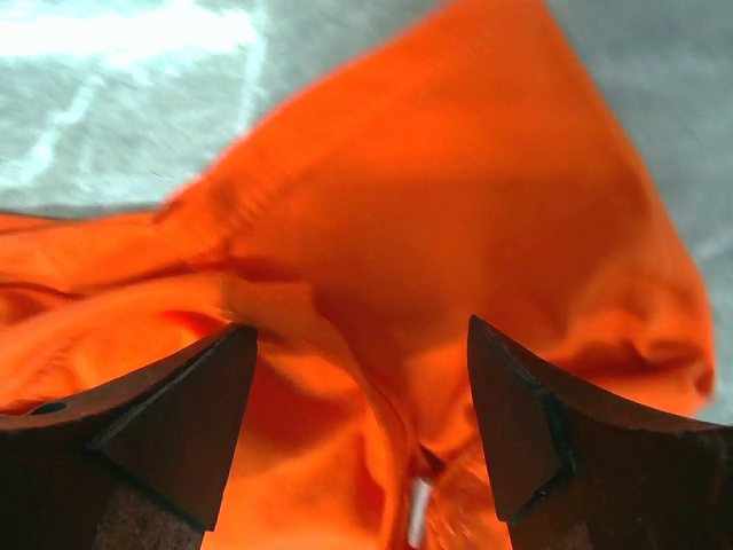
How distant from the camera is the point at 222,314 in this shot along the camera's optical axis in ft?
0.466

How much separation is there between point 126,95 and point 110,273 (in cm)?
5.7

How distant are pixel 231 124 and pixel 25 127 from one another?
0.063 meters

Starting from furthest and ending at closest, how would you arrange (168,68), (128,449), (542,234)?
(542,234) > (168,68) > (128,449)

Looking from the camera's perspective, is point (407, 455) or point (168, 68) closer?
point (168, 68)

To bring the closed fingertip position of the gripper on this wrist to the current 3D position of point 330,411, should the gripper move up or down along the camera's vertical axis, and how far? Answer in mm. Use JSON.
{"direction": "down", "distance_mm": 32}

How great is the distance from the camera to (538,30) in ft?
0.426

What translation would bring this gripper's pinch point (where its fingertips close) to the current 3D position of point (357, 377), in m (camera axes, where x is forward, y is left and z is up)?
(0.007, 0.001, -0.018)

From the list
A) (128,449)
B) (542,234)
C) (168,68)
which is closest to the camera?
(128,449)

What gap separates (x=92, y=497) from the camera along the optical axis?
66mm

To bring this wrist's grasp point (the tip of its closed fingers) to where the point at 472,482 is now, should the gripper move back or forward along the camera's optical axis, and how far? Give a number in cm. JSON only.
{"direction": "forward", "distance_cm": 2.7}

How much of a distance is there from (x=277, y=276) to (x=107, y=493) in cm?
9.3

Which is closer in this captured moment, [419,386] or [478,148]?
[478,148]

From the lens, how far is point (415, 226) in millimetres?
150

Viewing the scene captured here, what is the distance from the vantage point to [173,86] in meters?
0.133

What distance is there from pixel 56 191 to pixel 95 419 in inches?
4.33

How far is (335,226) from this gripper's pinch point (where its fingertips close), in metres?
0.035

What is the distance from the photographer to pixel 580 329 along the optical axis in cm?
16.2

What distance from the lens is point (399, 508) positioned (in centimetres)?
16.9

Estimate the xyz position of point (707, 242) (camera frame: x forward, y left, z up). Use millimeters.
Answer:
(163, -122, 11)

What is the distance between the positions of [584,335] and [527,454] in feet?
0.286

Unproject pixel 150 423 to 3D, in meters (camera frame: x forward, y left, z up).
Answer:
(0.082, 0.041, -0.028)

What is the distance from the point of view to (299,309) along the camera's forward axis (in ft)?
0.497

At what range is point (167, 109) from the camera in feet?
0.445

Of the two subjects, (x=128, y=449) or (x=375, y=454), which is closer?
(x=128, y=449)

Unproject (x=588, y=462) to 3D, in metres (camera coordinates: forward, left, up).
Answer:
(0.064, -0.030, -0.027)

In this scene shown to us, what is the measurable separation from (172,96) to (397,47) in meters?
0.069
